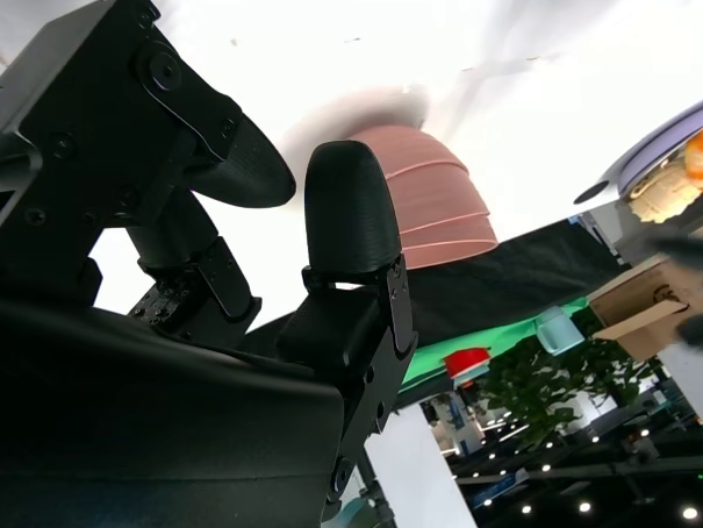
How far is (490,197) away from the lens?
59.3 cm

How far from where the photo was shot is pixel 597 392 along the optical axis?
12.224ft

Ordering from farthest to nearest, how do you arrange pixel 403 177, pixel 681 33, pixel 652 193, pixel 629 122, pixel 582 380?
pixel 582 380 → pixel 652 193 → pixel 629 122 → pixel 681 33 → pixel 403 177

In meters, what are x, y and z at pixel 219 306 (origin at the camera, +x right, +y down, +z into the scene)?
(-0.036, 0.011, 0.124)

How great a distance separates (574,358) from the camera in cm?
369.1

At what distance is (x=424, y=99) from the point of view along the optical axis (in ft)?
1.126

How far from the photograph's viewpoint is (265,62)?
0.248m

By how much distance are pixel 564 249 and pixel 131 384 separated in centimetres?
106.0

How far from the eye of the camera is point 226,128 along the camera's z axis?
0.092 m

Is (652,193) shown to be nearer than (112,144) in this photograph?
No

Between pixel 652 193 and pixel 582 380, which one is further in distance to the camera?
pixel 582 380

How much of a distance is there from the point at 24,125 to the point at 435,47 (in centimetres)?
28.1

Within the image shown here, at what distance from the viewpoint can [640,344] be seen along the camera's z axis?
195.0 centimetres

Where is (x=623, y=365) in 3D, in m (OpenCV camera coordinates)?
(2.191, 0.820, 3.621)

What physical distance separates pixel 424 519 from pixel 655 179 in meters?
1.481

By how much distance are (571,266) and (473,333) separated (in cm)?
29.5

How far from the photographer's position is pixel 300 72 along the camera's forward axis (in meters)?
0.266

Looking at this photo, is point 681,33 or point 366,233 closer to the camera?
point 366,233

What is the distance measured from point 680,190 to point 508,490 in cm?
492.7

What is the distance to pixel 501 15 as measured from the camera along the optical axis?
29.6 centimetres

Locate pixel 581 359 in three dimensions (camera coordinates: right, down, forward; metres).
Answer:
(1.890, 0.789, 3.706)

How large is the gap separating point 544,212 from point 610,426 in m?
4.601

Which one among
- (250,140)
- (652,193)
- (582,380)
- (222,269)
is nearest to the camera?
(250,140)
